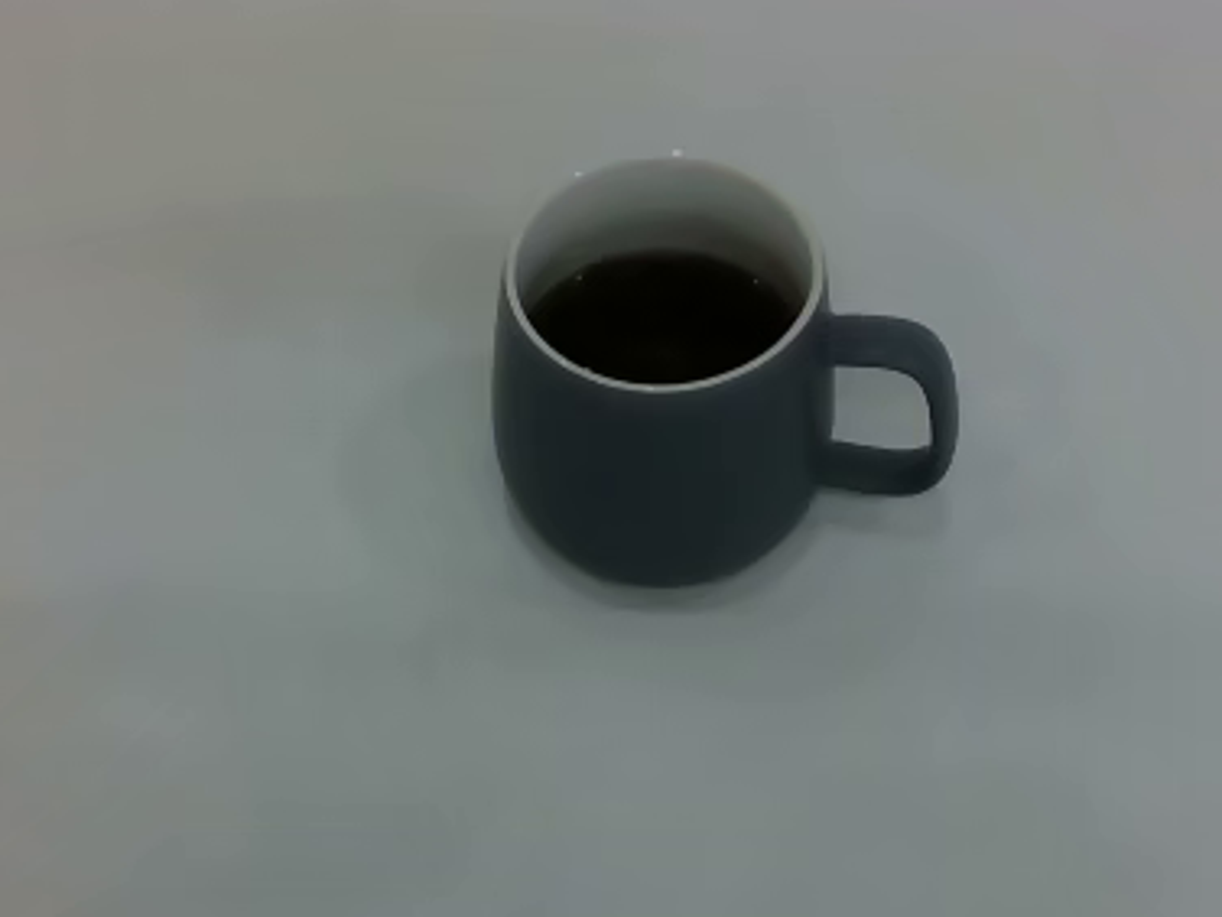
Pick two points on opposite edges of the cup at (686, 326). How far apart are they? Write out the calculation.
Physical size ~ 10.8 cm
Endpoints: (618, 166), (779, 542)
Size in pixels = sqrt((779 - 618)**2 + (542 - 166)**2) = 409 px
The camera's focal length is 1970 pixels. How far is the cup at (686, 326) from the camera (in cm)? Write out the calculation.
Distance = focal length * physical size / size in pixels = 1970 * 10.8 / 409 = 52.0 cm
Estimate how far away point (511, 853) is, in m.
0.505
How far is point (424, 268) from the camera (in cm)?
59.6
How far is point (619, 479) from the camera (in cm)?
50.2
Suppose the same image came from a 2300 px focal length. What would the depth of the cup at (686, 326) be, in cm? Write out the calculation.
Distance = focal length * physical size / size in pixels = 2300 * 10.8 / 409 = 60.7 cm
